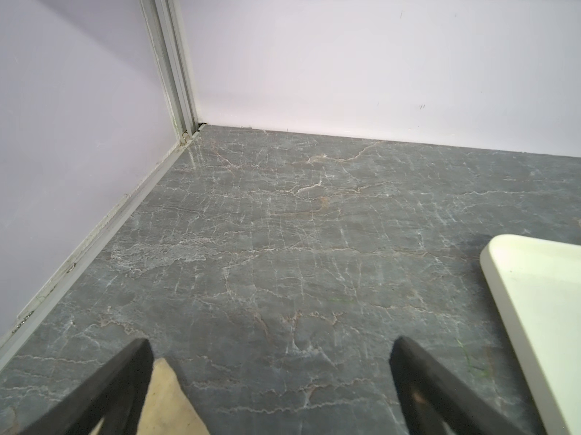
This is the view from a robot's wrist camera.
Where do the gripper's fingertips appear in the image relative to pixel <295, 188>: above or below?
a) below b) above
a)
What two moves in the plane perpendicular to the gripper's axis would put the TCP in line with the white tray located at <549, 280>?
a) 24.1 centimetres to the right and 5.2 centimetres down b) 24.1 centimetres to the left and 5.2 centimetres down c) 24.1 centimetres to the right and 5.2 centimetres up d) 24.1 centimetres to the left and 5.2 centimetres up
a)
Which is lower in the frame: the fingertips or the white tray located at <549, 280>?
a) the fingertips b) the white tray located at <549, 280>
a)
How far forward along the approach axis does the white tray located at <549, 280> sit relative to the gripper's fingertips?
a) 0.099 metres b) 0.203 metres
a)
